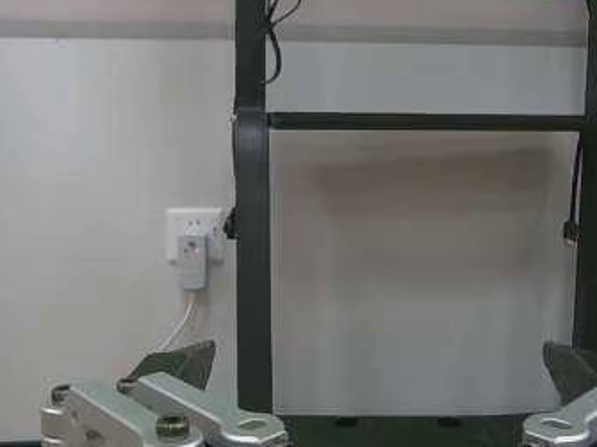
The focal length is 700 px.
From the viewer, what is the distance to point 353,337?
45.23 inches

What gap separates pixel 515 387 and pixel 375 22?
0.655 meters

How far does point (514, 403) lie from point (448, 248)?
0.989 ft

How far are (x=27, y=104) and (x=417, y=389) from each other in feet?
2.509

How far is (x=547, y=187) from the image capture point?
3.675ft

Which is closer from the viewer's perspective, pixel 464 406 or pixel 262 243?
pixel 262 243

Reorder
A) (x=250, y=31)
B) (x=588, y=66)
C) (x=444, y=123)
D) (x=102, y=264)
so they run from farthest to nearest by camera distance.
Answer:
(x=102, y=264) → (x=588, y=66) → (x=250, y=31) → (x=444, y=123)

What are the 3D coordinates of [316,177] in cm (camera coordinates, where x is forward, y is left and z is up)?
(110.0, -3.0, 7.3)

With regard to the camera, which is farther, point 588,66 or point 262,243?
point 588,66

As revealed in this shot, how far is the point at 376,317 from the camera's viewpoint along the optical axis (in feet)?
3.757

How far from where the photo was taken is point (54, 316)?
1116mm

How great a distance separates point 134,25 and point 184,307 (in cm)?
43.9

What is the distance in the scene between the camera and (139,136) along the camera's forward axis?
1074 millimetres

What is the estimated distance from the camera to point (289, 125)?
80.3cm

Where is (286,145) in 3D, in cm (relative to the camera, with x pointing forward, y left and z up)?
(108.9, 1.8, 12.3)

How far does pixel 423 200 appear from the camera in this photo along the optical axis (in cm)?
111.4

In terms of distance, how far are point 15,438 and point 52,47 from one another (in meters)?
0.617

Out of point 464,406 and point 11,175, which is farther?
point 464,406

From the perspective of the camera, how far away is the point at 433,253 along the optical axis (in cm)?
113.1

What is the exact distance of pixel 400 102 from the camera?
1087 millimetres

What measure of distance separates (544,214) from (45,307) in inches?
31.88

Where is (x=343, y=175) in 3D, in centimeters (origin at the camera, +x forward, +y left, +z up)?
(110.1, -7.2, 7.6)

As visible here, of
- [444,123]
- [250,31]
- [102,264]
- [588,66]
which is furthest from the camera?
[102,264]
